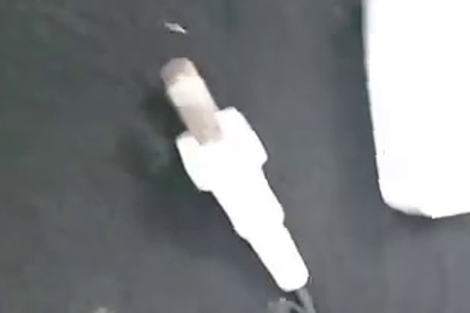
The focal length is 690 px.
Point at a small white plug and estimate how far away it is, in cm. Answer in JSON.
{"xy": [235, 178], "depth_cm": 14.2}
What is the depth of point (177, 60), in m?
0.143
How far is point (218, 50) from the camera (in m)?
0.144
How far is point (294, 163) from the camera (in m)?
0.152
